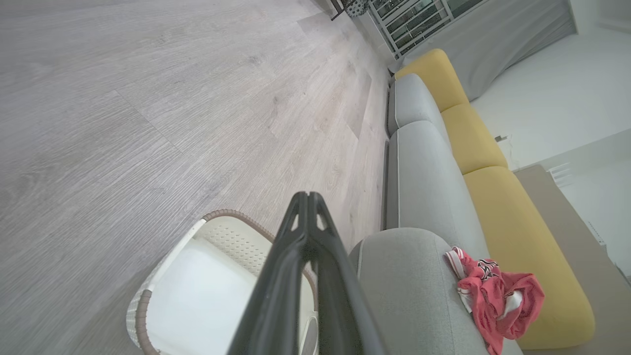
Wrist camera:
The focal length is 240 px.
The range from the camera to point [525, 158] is 2050 mm.
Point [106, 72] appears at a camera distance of 498 mm.
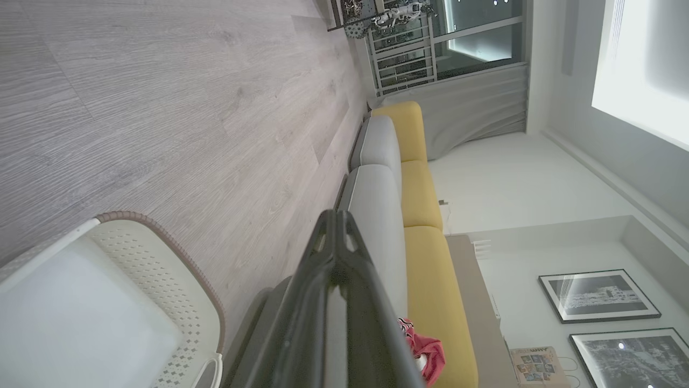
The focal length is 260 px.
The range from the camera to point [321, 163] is 1537 mm.
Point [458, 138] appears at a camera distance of 3755 mm.
